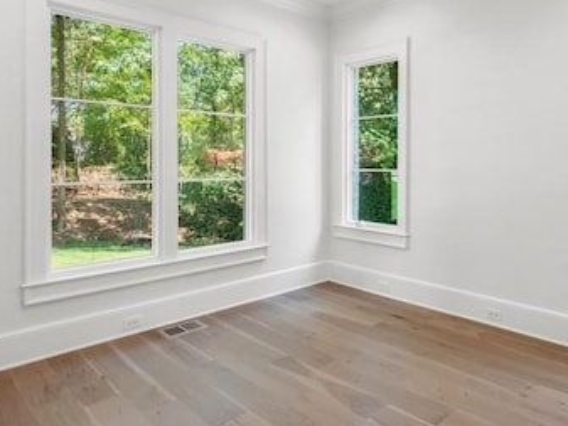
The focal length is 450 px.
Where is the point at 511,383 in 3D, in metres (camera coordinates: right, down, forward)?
(1.36, 1.01, 2.57)

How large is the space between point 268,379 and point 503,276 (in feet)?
6.29

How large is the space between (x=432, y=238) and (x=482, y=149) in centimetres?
93

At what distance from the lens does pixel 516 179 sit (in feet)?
10.4

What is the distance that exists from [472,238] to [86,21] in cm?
341

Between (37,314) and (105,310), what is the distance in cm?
42

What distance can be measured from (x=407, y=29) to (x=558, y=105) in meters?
1.64

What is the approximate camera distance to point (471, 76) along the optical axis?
135 inches

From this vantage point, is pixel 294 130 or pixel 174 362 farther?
pixel 294 130

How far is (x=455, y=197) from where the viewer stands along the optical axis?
3.64 meters

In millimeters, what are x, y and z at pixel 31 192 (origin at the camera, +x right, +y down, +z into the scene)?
(-1601, -158, 3284)

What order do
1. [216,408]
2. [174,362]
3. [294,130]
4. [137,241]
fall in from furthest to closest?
[294,130] → [137,241] → [174,362] → [216,408]

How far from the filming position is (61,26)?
11.2ft

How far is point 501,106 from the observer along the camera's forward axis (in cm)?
323

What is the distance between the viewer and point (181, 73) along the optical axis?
394 centimetres

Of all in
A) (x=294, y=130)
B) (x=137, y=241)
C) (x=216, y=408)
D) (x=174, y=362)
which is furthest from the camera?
(x=294, y=130)

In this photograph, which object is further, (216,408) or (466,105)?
(466,105)

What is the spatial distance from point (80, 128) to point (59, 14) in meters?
0.81

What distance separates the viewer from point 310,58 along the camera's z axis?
4.64 m

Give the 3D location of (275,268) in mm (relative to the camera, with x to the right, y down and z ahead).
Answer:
(-38, 533, 4606)

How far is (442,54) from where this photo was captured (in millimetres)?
3624

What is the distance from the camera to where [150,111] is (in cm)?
380

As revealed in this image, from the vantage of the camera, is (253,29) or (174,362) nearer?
(174,362)
